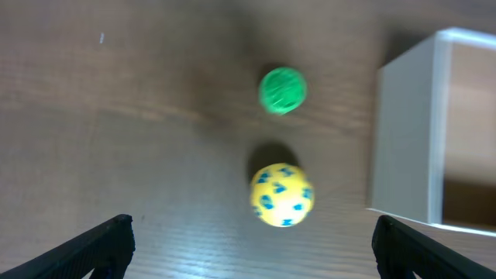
How far does the camera sit from the green ball at (283,84) in centimetres? Format: JSON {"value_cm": 29.3}
Grasp planning: width of the green ball at (283,84) in centimetres? Format: JSON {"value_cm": 5.4}
Does the yellow ball at (281,186) have a width larger than 4 cm? Format: JSON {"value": true}
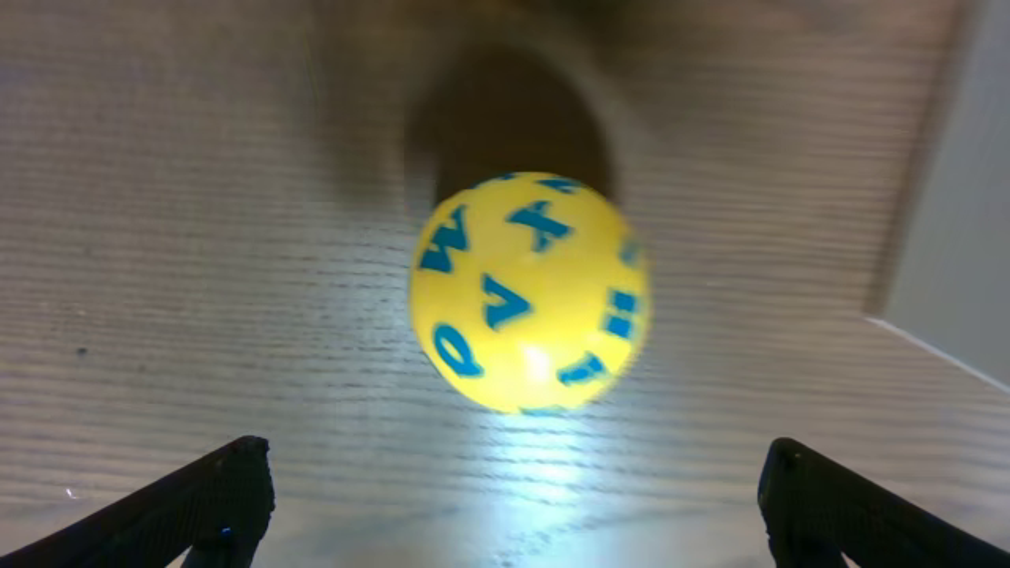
How far does the camera sit from the yellow ball at (531,302) in centimetres? Format: JSON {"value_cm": 11.3}
